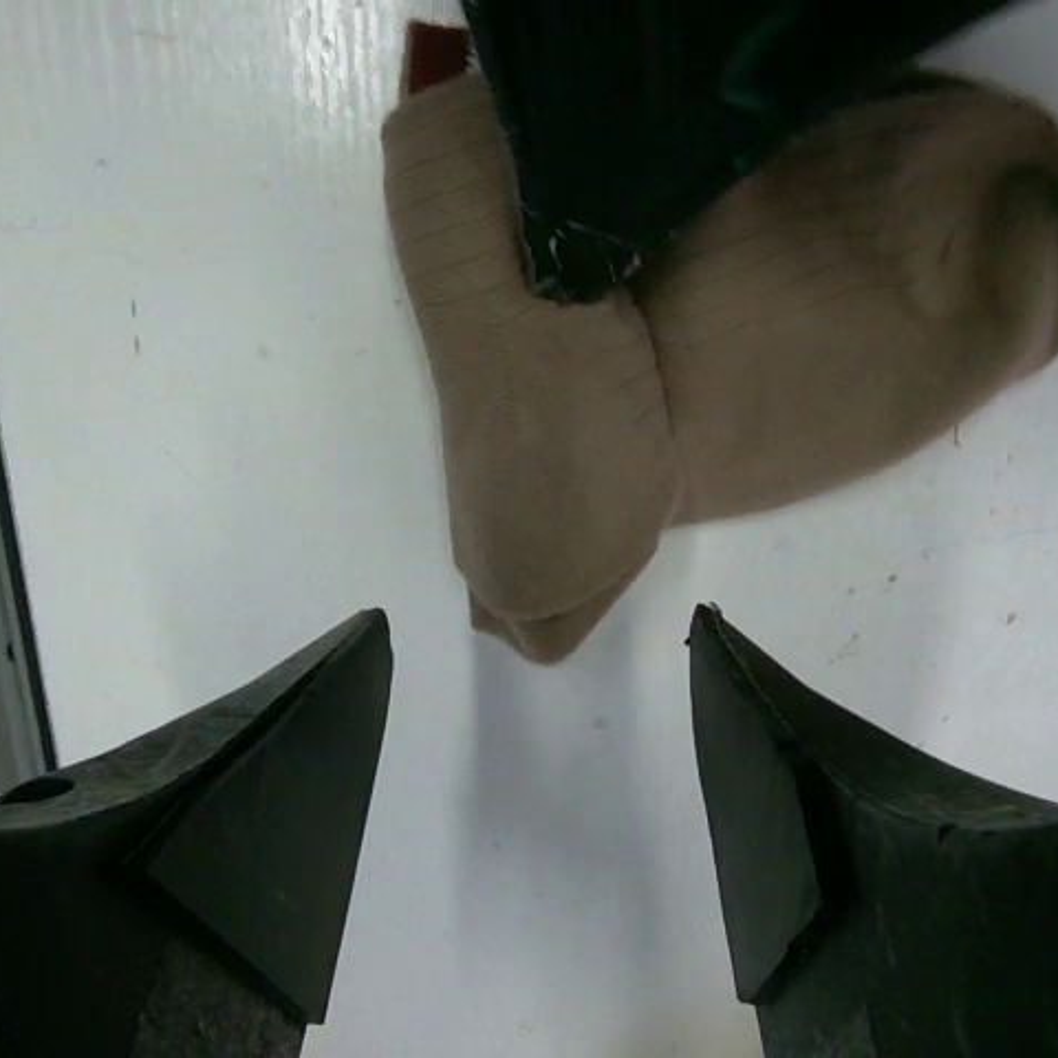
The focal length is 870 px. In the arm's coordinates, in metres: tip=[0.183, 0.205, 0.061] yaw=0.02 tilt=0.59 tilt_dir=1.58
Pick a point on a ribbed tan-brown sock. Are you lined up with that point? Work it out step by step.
Ribbed tan-brown sock: pixel (909, 263)
Where the gripper would land: (537, 618)
Error right in the picture ≈ 0.072 m
Error up in the picture ≈ 0.061 m
Picture right, in the arm's axes = (cos(yaw), sin(yaw)) = (cos(0.02), sin(0.02)) = (1.000, 0.020)
Picture up, in the arm's axes = (-sin(yaw), cos(yaw)) = (-0.020, 1.000)
Move = error right * picture right + error up * picture up = 0.072 * (1.000, 0.020) + 0.061 * (-0.020, 1.000) = (0.071, 0.062) m
New position = tip + move = (0.183, 0.205) + (0.071, 0.062) = (0.254, 0.267) m
Length of the move = sqrt(0.071^2 + 0.062^2) = 0.094 m
Lined up (within 0.02 m)? 0.094 >= 0.02, so no
